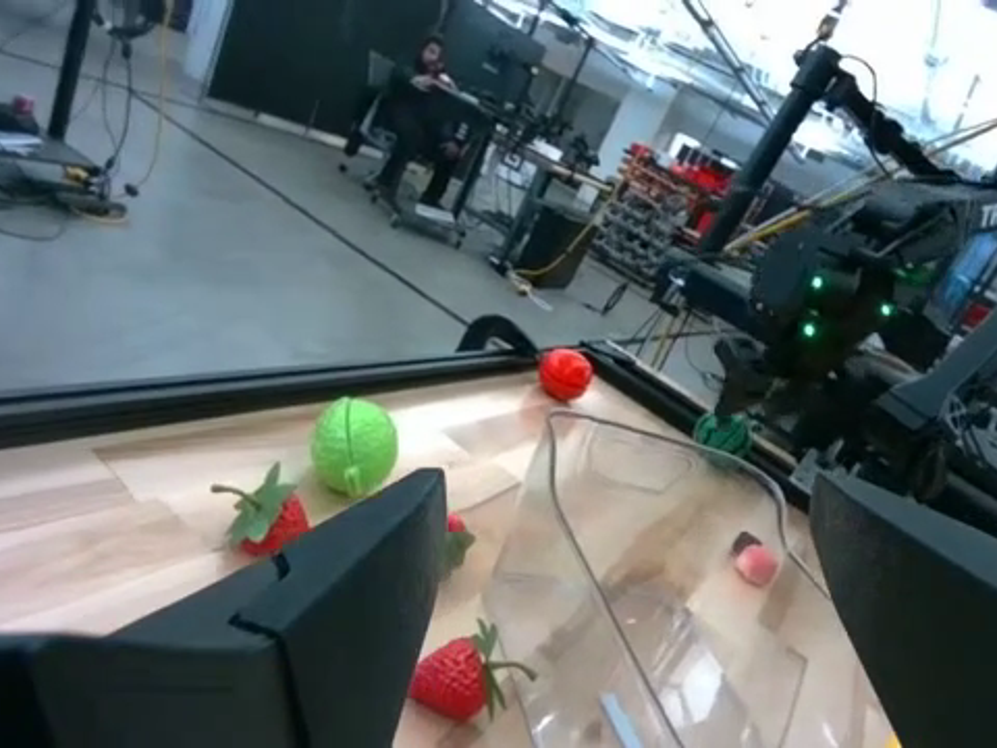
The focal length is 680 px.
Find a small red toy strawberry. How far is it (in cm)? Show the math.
Position in the image: (455, 686)
Edge pixels: (441, 648), (495, 711)
Size in the image = √((495 − 441)² + (711 − 648)²) = 83 px
Actual size ≈ 3.2 cm
Depth = focal length × actual size ÷ size in the image = 680 × 3.2 ÷ 83 = 26.2 cm
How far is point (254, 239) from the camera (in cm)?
270.5
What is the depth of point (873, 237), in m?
0.575
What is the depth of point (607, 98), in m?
4.542
